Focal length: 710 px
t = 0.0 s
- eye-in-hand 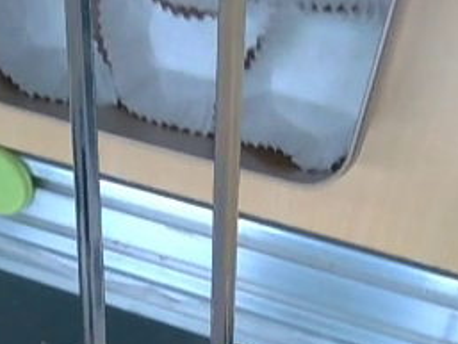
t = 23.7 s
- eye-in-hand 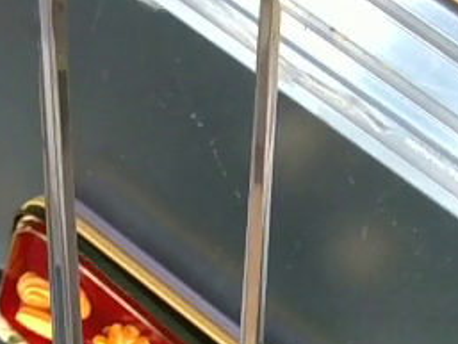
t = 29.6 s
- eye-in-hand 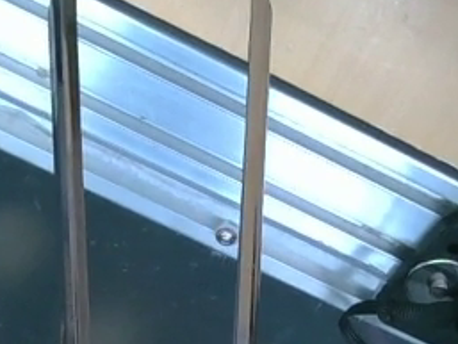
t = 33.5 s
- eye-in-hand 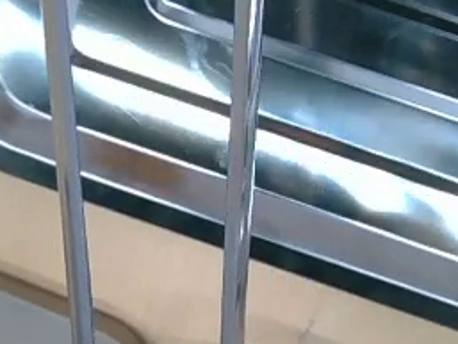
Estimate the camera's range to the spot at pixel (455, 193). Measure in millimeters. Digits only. 228
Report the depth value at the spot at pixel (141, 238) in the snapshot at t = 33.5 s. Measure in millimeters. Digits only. 254
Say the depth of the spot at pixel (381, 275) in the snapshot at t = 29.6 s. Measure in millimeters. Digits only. 342
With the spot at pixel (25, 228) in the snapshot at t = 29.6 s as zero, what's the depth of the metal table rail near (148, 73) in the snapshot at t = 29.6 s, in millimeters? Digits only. -49
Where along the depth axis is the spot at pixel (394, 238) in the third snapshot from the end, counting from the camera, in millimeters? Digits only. 395
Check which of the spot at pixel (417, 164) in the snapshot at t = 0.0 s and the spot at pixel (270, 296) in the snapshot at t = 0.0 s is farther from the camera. spot at pixel (270, 296) in the snapshot at t = 0.0 s
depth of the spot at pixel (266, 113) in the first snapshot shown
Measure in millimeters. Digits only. 340
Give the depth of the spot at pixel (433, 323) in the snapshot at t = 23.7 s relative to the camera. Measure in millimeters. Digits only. 414
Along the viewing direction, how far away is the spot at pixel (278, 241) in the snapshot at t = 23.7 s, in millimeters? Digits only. 450
